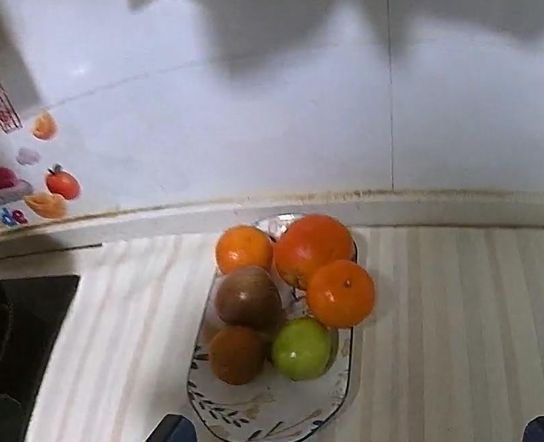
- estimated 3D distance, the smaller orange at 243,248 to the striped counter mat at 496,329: 0.275 meters
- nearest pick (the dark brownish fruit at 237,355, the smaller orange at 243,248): the dark brownish fruit
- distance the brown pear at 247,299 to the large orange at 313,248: 0.079 meters
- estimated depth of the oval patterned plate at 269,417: 0.351 meters
